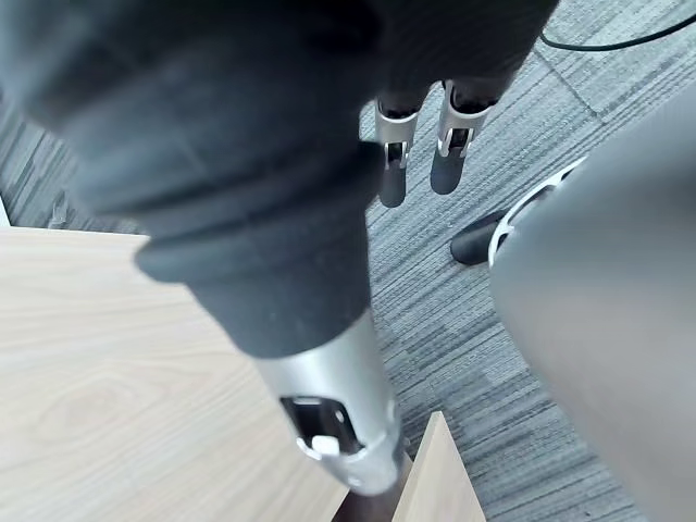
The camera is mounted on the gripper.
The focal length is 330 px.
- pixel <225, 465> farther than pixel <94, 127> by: 29 cm
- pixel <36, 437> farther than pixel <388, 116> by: 10 cm
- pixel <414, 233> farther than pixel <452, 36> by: 54 cm
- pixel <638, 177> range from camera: 10 cm
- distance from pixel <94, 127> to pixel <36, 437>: 30 cm
